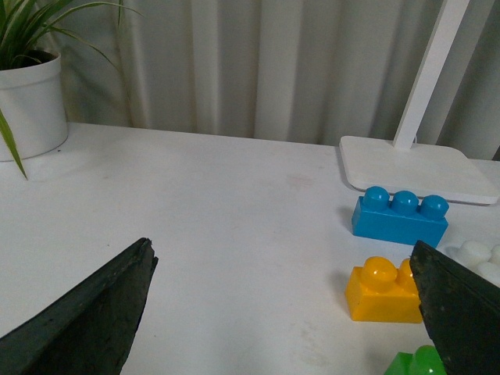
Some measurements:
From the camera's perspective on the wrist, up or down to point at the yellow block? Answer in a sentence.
From the wrist cam's viewpoint, getting the tool on the yellow block means going down.
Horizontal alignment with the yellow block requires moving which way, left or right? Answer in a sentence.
Horizontally, the yellow block is offset from the gripper to the right.
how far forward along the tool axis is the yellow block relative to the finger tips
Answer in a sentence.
The remaining forward travel before the fingers are even with the yellow block is 4.2 in.
